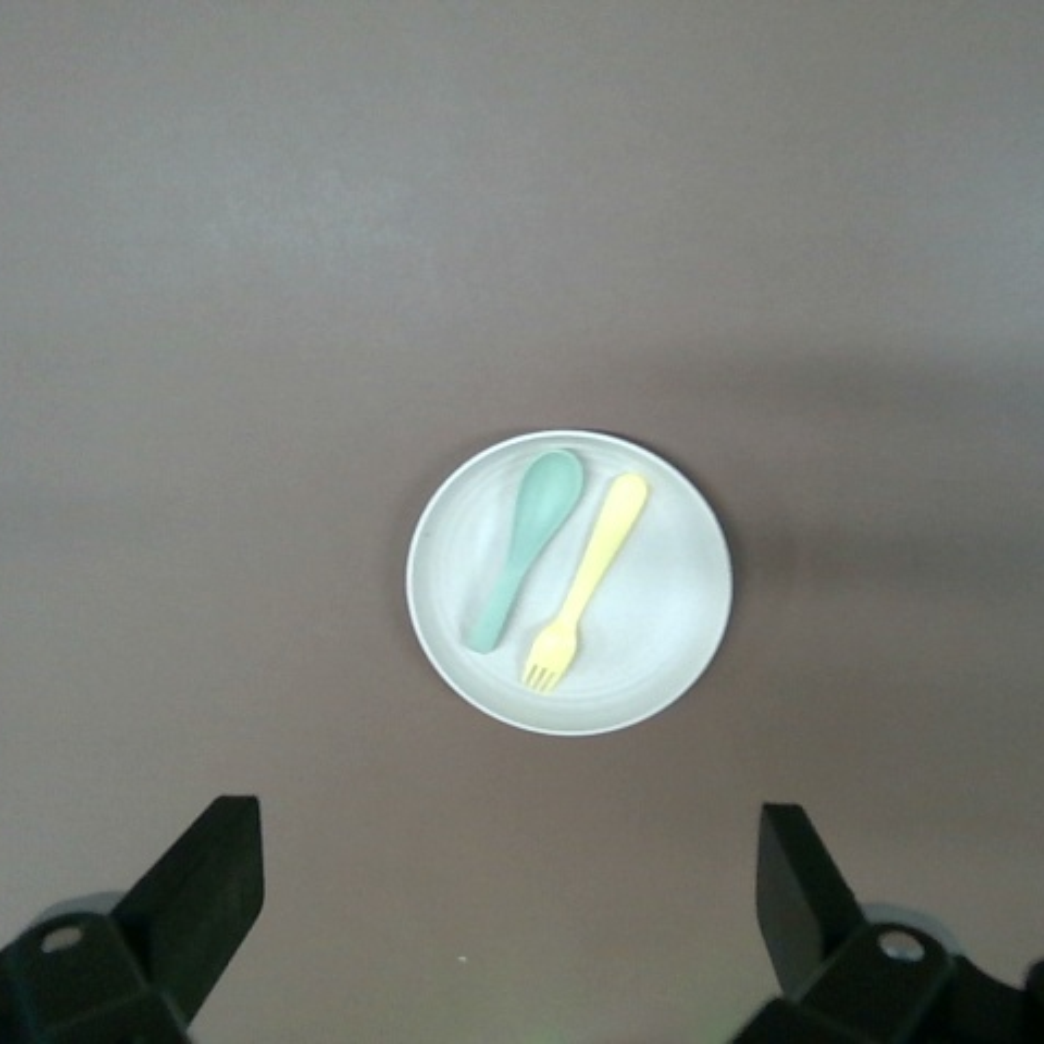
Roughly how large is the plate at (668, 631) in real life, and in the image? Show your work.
True size ≈ 20.2 cm
Opposite edges: (405, 583), (731, 583)
Size in the image = 731 - 405 = 326 px
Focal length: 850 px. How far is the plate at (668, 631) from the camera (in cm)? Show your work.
Depth = focal length · true size / size in the image = 850 · 20.2 / 326 = 52.7 cm
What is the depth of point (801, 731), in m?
0.56
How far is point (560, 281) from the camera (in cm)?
49.1
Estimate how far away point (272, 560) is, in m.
0.55
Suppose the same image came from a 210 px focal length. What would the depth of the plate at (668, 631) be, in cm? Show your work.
Depth = focal length · true size / size in the image = 210 · 20.2 / 326 = 13.0 cm
